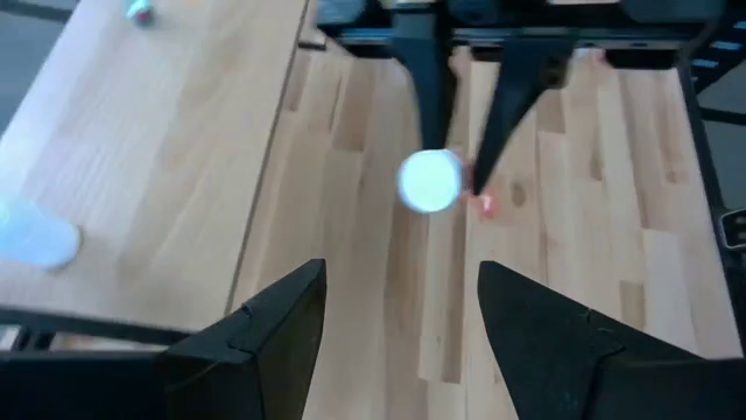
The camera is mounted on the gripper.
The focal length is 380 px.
If the white vial at (40, 239) started tipping sideways toward the white cap at (431, 168), which side of the white vial at (40, 239), left or right as the camera sees it, would need a brace?

Right

Which side of the white vial at (40, 239) do I put my fingers on to slide it farther from the gripper, left or right, in the camera view?

Right

